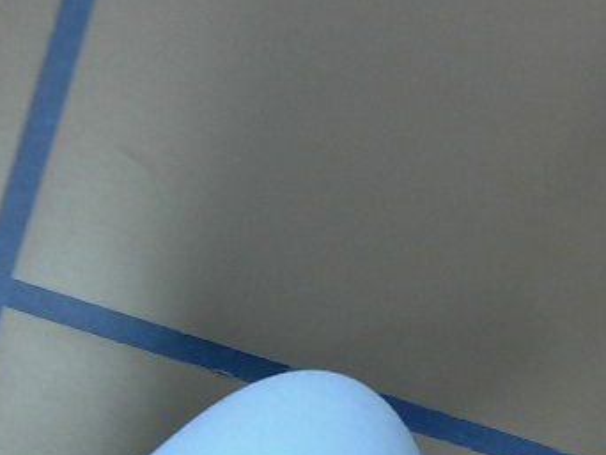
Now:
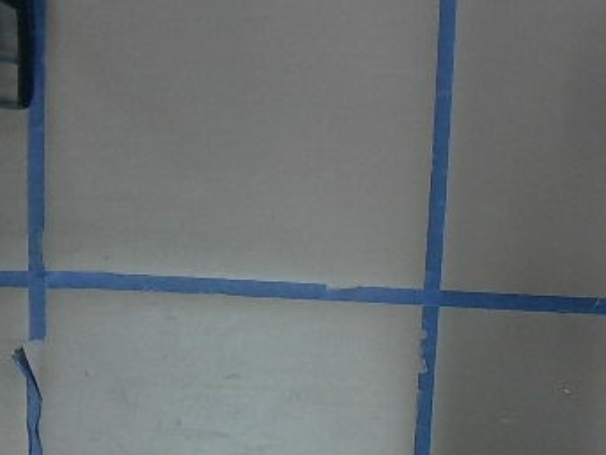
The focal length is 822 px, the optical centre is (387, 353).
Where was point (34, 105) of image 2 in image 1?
out of view
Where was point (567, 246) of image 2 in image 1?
[259, 263]
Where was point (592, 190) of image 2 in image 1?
[326, 176]
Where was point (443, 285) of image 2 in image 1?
[20, 272]
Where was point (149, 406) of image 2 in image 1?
out of view
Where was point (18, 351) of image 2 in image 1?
out of view
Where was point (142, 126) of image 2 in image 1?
out of view
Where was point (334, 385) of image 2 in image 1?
out of view
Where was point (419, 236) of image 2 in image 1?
out of view
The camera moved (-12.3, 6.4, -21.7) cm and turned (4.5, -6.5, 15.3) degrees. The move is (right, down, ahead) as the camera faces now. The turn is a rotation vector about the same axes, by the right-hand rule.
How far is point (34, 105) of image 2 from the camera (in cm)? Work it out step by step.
Match in image 1: out of view, so can't triangulate
Estimated depth ≈ 48.4 cm
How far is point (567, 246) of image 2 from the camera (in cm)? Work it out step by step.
Match in image 1: (259, 263)
Lens distortion: small
Corrected for the turn = (259, 263) rotated by (-4.5, 6.5, -15.3) degrees = (342, 352)
Parallax in x = 342 - 567 = -225 px
Pixels from centre = 342 - 387 = -45 px
Depth = (focal length × move right - pixels from centre × move ahead) / parallax = (822 × (-12.3) - (-45) × (-21.7)) / (-225) = (-10110.6 - 976.5) / (-225) = -11087.1 / (-225) = 49.3 cm
